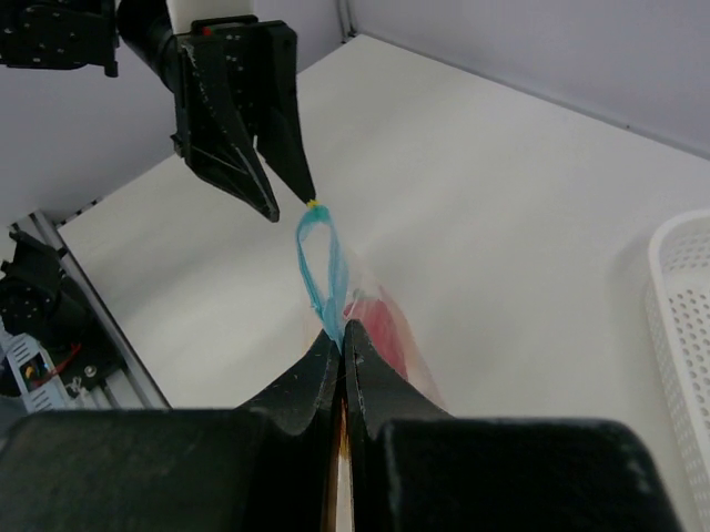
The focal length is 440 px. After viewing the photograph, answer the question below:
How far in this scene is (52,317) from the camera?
0.504 m

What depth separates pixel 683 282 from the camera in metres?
0.466

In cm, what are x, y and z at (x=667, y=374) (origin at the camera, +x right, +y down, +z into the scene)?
(28.3, 9.5, 38.9)

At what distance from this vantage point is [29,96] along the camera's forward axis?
65.1 centimetres

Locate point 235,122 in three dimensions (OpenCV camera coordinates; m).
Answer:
(-0.078, -0.097, 0.284)

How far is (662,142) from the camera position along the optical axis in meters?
0.620

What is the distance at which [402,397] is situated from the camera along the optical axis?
83 mm

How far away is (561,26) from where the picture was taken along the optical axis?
625 mm

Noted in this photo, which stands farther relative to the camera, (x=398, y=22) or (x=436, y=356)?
(x=398, y=22)

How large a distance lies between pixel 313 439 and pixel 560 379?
454 mm

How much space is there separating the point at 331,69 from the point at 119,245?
20.29 inches

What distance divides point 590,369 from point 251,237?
452 millimetres

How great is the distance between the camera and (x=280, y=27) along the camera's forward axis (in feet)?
0.974

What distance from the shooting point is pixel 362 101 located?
0.772 metres

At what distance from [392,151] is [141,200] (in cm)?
41.8

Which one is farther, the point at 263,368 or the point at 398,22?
the point at 398,22

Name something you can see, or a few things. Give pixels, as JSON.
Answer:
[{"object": "slider", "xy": [313, 204]}]

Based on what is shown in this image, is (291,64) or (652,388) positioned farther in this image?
(652,388)
